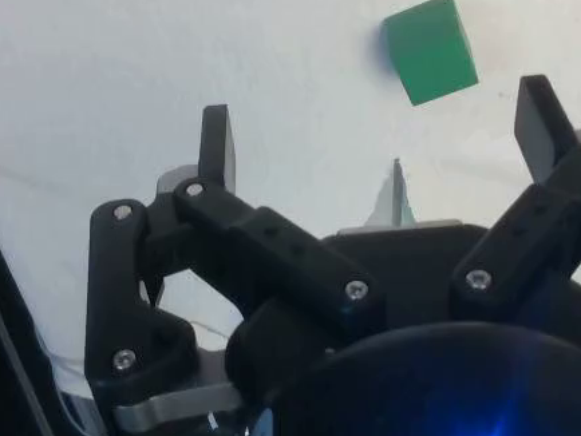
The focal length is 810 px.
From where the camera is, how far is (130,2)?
1.954ft

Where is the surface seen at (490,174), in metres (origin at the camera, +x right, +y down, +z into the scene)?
(0.175, -0.038, 0.717)

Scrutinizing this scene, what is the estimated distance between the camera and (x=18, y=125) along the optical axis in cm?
67.9

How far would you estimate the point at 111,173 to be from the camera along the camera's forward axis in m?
0.72

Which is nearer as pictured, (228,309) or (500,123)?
(500,123)

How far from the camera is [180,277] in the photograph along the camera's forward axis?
32.29 inches

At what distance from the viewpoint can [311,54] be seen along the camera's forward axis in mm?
625

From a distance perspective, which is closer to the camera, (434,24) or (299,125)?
(434,24)

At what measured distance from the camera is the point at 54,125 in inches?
26.73

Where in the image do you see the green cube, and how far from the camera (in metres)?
(430, 48), 0.567 metres

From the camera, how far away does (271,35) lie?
0.61 metres

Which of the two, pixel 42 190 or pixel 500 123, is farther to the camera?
pixel 42 190

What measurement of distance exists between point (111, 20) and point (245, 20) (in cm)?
10.0

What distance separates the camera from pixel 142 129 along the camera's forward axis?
68.2 cm

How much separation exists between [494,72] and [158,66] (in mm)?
261

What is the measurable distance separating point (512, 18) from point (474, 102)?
0.257 feet

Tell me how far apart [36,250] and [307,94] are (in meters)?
0.33

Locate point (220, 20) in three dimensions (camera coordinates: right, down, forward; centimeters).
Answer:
(-5.2, -14.7, 60.6)
